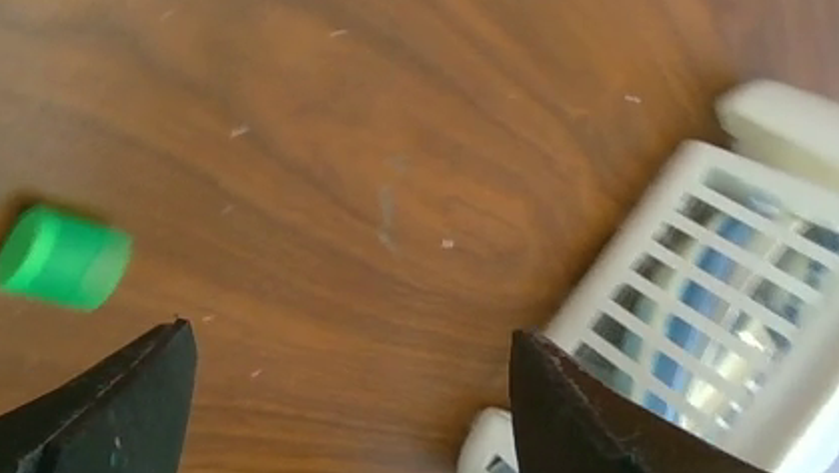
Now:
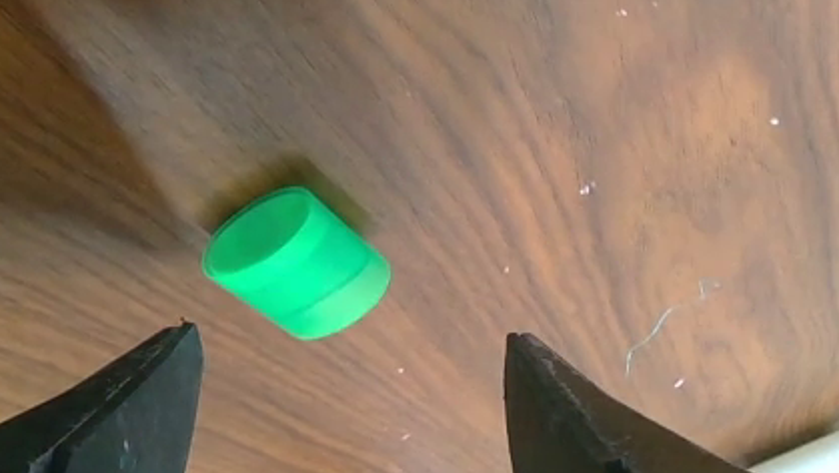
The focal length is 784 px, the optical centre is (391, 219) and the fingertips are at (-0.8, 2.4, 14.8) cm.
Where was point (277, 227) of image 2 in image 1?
[25, 238]
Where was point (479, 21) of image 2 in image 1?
[78, 57]
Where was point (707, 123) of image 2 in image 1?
[291, 53]
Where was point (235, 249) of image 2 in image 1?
[5, 265]
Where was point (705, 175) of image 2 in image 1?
[321, 86]
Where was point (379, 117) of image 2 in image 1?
[55, 141]
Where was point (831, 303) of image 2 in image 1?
[514, 135]
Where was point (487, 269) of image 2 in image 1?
[214, 215]
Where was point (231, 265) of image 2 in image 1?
[6, 275]
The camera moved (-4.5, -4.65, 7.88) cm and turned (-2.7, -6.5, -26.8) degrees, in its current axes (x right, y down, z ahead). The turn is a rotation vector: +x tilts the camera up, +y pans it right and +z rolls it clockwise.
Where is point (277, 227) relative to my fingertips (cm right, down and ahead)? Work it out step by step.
Match in image 1: (25, 238)
Lens distortion: small
With the camera's turn undone = (25, 238) rotated by (2.7, 6.5, 26.8) degrees = (161, 62)
Parallax in y = 62 − 227 = -165 px
Pixels from centre = 62 − 219 = -157 px
Depth = (focal length × move down − pixels from centre × move ahead) ÷ parallax = (784 × (-4.65) − (-157) × 7.88) ÷ (-165) = (-3645.6 − (-1237.16)) ÷ (-165) = -2408.44 ÷ (-165) = 14.6 cm
Right of the camera = (x − centre x) × depth ÷ focal length = (277 − 391) × 14.6 ÷ 784 = -2.1 cm
Down from the camera = (y − centre y) × depth ÷ focal length = (227 − 219) × 14.6 ÷ 784 = 0.1 cm
Offset = (right, down, depth) − fingertips = (-2.1, 0.1, 14.6) − (-0.8, 2.4, 14.8) = (-1.3, -2.3, -0.2) cm
Between the fingers? no
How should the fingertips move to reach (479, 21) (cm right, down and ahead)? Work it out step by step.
Match in image 1: (78, 57)
Lens distortion: small
With the camera's turn undone = (78, 57) rotated by (2.7, 6.5, 26.8) degrees = (282, -77)
Parallax in x = 282 − 479 = -197 px
Pixels from centre = 282 − 391 = -109 px
Depth = (focal length × move right − pixels from centre × move ahead) ÷ parallax = (784 × (-4.5) − (-109) × 7.88) ÷ (-197) = (-3528 − (-858.92)) ÷ (-197) = -2669.08 ÷ (-197) = 13.5 cm
Right of the camera = (x − centre x) × depth ÷ focal length = (479 − 391) × 13.5 ÷ 784 = 1.5 cm
Down from the camera = (y − centre y) × depth ÷ focal length = (21 − 219) × 13.5 ÷ 784 = -3.4 cm
Offset = (right, down, depth) − fingertips = (1.5, -3.4, 13.5) − (-0.8, 2.4, 14.8) = (2.3, -5.8, -1.3) cm
Between the fingers? no
